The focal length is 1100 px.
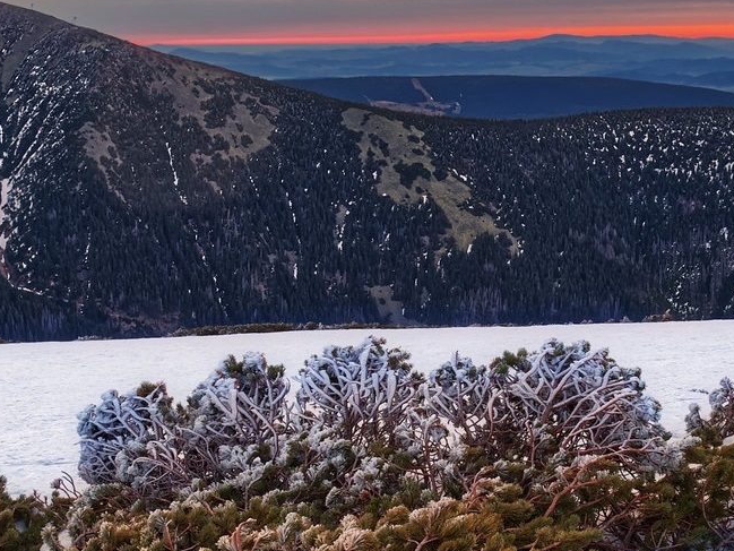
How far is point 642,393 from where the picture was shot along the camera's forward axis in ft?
27.4

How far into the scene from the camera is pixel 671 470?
668 centimetres

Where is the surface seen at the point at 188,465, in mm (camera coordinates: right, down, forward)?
(-1237, 1344, 7600)

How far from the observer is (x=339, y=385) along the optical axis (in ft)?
28.1

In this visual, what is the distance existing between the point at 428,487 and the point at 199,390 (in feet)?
7.36

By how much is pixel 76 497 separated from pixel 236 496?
1685mm

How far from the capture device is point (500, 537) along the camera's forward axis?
483 cm

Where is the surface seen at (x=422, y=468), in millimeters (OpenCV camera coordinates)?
(368, 1288, 7119)

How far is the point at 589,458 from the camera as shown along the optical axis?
6624 millimetres

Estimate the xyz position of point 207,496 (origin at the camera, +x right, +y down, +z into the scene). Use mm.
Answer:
(-924, 1301, 6336)

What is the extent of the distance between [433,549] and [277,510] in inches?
53.7

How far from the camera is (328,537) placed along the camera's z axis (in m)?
4.85

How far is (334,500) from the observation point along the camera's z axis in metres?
6.33

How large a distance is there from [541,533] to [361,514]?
0.98 meters

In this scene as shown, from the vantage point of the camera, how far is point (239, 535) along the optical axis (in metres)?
4.88

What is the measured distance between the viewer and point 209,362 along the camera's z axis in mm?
16271
